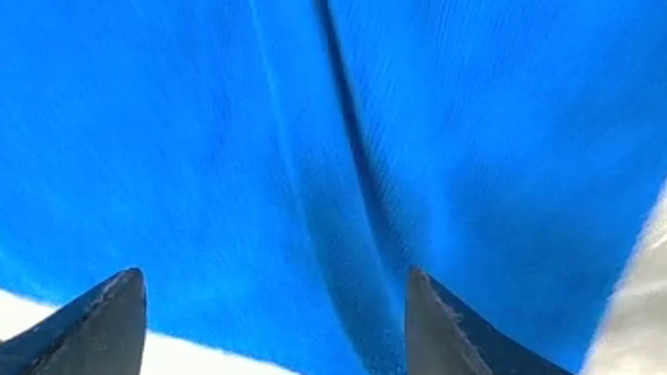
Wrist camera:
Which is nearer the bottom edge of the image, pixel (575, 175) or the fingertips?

the fingertips

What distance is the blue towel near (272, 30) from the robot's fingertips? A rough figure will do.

roughly 6cm

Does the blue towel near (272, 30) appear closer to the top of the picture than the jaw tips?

yes

